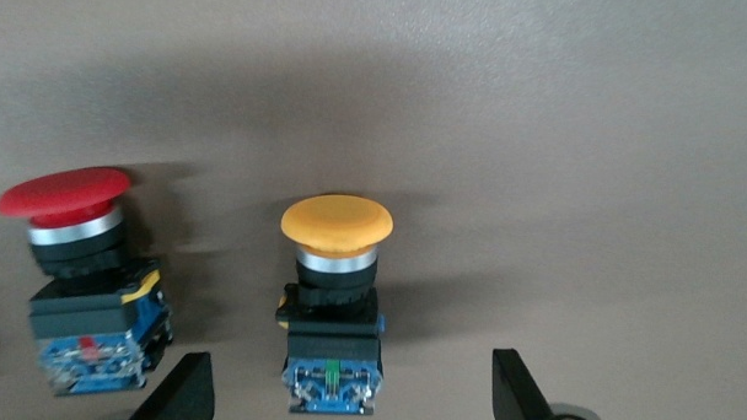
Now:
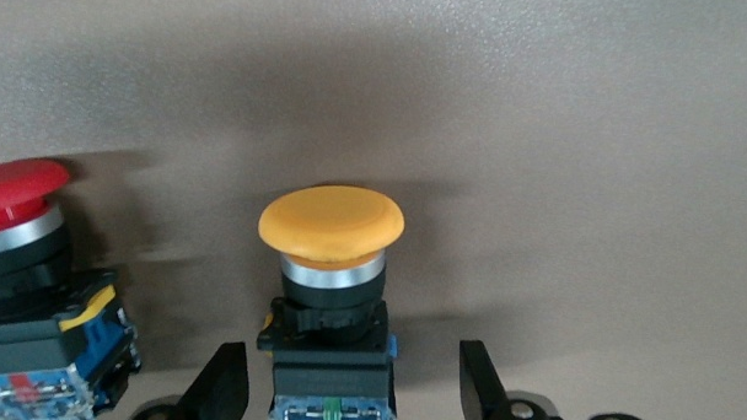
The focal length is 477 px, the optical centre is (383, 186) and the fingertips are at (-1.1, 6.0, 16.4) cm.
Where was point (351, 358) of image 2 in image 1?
[349, 329]
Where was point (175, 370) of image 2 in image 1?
[199, 343]
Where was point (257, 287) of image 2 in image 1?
[273, 274]
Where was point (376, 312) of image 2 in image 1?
[369, 295]
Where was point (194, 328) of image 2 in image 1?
[218, 309]
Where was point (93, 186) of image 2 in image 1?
[145, 190]
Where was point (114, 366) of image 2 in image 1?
[154, 337]
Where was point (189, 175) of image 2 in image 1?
[222, 183]
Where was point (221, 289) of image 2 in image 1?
[243, 276]
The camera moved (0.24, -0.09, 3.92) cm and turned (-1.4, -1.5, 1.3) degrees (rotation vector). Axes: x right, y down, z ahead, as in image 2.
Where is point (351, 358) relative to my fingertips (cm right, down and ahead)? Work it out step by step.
Match in image 1: (349, 329)
Lens distortion: small
Corrected for the turn = (349, 329) rotated by (1.4, 1.5, -1.3) degrees = (365, 317)
Parallax in y = 317 - 358 = -41 px
Pixels from centre = 317 - 186 = 131 px
Depth = (focal length * move down - pixels from centre * move ahead) / parallax = (477 * (-0.09) - 131 * 3.92) / (-41) = (-42.93 - 513.52) / (-41) = -556.45 / (-41) = 13.6 cm
Right of the camera = (x - centre x) * depth / focal length = (351 - 383) * 13.6 / 477 = -0.9 cm
Down from the camera = (y - centre y) * depth / focal length = (358 - 186) * 13.6 / 477 = 4.9 cm
From the fingertips = (right, down, depth) - fingertips = (-0.9, 4.9, 13.6) - (-1.1, 6.0, 16.4) = (0.2, -1.1, -2.8) cm
Between the fingers? maybe
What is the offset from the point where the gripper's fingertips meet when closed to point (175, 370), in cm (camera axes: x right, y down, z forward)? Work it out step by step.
Match in image 1: (199, 343)
Lens distortion: small
Corrected for the turn = (199, 343) rotated by (1.4, 1.5, -1.3) degrees = (218, 333)
Parallax in x = 218 - 175 = 43 px
Pixels from centre = 218 - 383 = -165 px
Depth = (focal length * move right - pixels from centre * move ahead) / parallax = (477 * 0.24 - (-165) * 3.92) / 43 = (114.48 - (-646.8)) / 43 = 761.28 / 43 = 17.7 cm
Right of the camera = (x - centre x) * depth / focal length = (175 - 383) * 17.7 / 477 = -7.7 cm
Down from the camera = (y - centre y) * depth / focal length = (370 - 186) * 17.7 / 477 = 6.8 cm
From the fingertips = (right, down, depth) - fingertips = (-7.7, 6.8, 17.7) - (-1.1, 6.0, 16.4) = (-6.6, 0.8, 1.3) cm
Between the fingers? no
